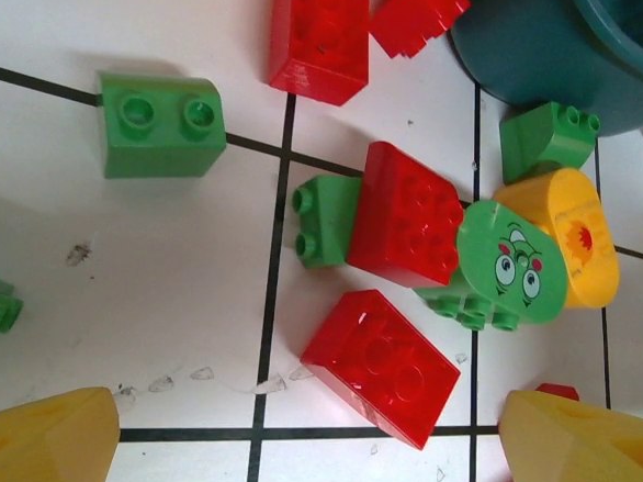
Is it the low green brick located at (320,216) or the oval brick located at (572,234) that's closer to the gripper fingers?
Answer: It's the low green brick.
Which one's closer to my fingers, the round face brick located at (508,261) or the stacked red brick located at (406,215)?
Answer: It would be the stacked red brick.
In the left-right direction, how far is the flat red brick located at (382,366) from the fingers, in mm?
Answer: It comes to 25 mm right.
In the approach direction, what's the distance between the fingertips and the flat red brick located at (382,366), in mm?
Answer: Still 45 mm.
